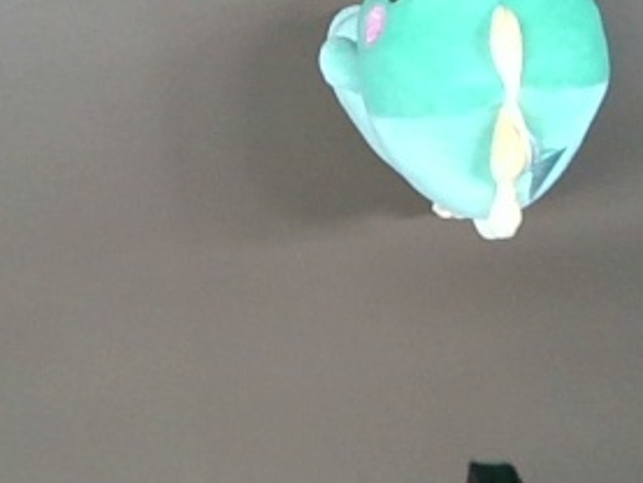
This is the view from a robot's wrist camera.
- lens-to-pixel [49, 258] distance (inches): 21.6
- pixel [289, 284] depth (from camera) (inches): 21.9
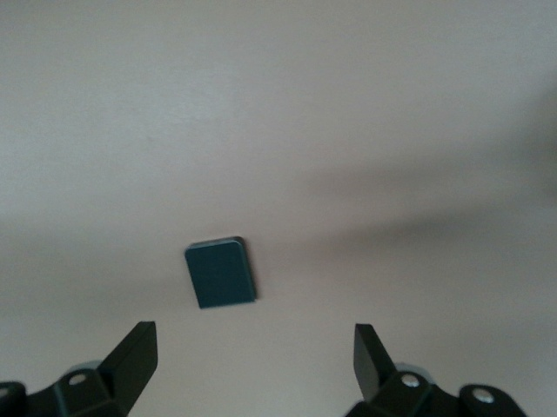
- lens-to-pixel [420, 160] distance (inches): 14.4
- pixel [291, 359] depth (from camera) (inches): 17.3
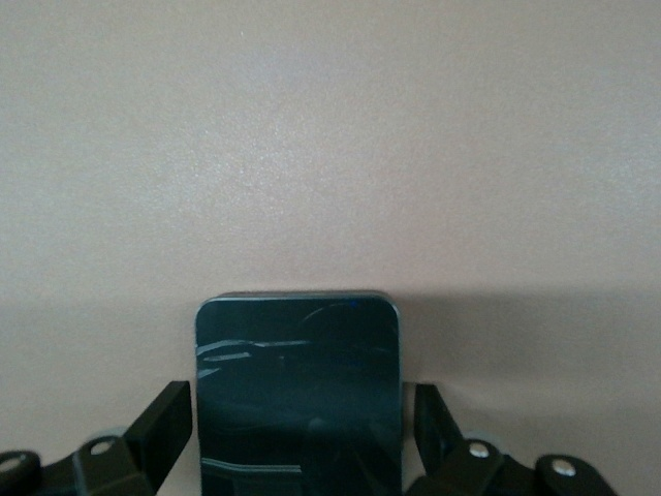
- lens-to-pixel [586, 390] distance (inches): 5.7
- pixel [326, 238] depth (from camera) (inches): 6.0
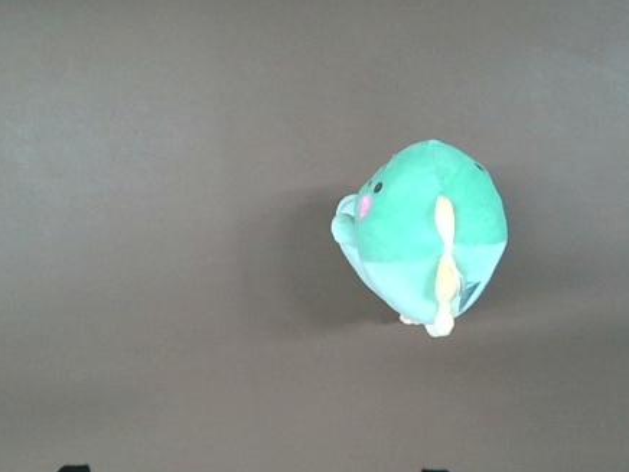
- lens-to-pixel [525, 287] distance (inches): 21.3
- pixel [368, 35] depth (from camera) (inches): 20.7
